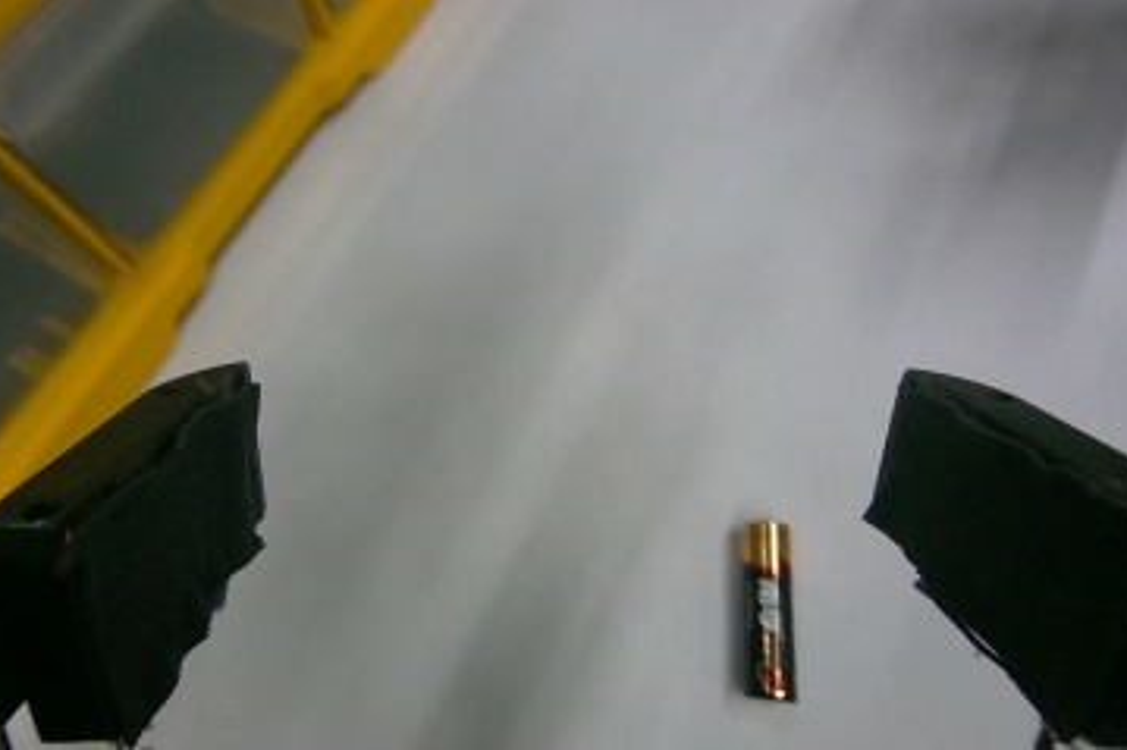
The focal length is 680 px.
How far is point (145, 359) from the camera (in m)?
0.234
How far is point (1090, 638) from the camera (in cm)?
6.4
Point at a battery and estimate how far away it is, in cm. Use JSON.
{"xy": [764, 629], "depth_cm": 19.0}
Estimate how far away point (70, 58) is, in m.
0.170
